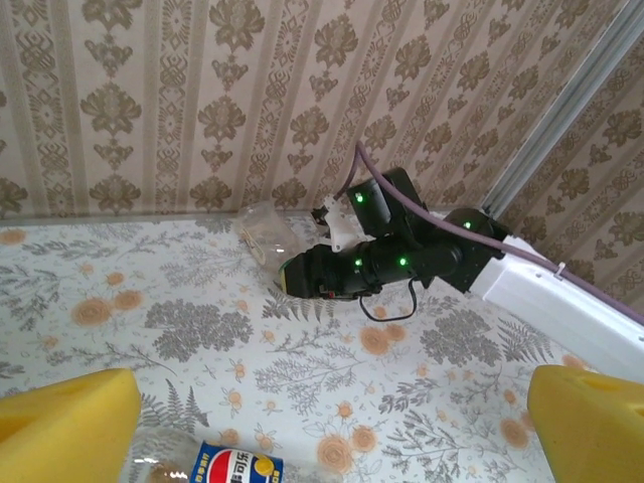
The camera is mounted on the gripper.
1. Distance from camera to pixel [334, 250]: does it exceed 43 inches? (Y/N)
N.
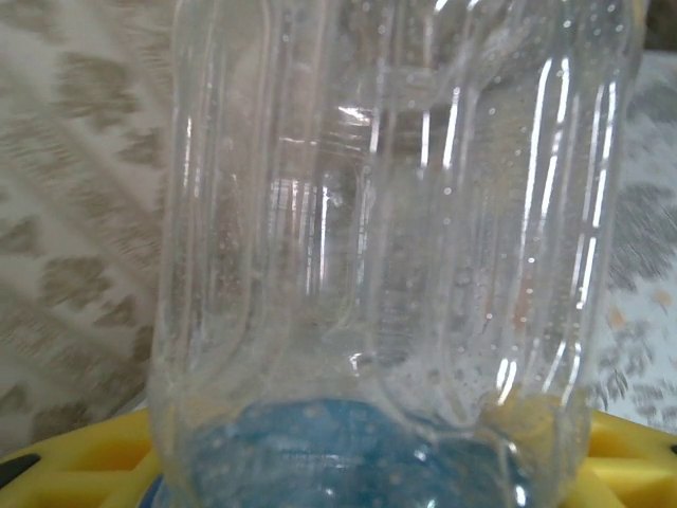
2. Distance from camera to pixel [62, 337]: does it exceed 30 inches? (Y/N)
N.
